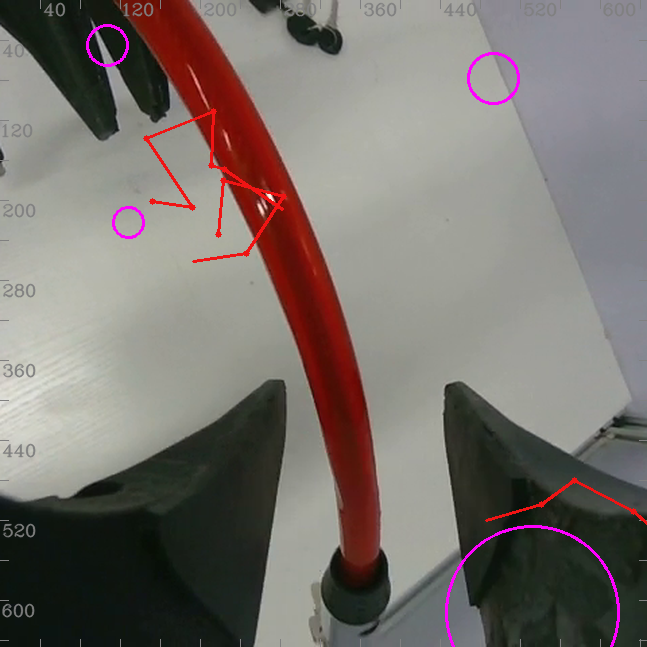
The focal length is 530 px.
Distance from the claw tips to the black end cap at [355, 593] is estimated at 60 mm.
